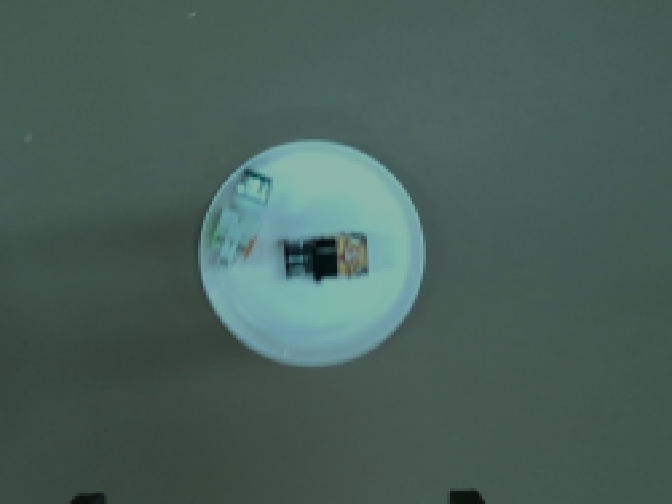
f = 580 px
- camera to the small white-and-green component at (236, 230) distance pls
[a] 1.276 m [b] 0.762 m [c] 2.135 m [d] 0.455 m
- d
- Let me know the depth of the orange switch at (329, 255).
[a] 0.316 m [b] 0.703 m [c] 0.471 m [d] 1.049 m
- c
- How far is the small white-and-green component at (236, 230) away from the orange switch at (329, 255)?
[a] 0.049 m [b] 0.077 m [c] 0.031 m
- b
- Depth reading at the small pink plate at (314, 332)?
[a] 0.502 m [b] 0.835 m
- a
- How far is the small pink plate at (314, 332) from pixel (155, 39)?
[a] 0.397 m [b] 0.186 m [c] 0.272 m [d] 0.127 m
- c
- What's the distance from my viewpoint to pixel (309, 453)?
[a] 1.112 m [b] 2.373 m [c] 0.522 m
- c
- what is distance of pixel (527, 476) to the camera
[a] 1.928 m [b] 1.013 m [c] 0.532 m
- c
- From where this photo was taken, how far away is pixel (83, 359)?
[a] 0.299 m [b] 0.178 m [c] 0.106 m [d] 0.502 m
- d
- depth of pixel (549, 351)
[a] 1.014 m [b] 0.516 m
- b
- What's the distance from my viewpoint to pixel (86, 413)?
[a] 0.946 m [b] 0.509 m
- b
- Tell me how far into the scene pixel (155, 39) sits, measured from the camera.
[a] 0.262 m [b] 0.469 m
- b
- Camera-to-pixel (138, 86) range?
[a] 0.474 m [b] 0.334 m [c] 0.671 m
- a
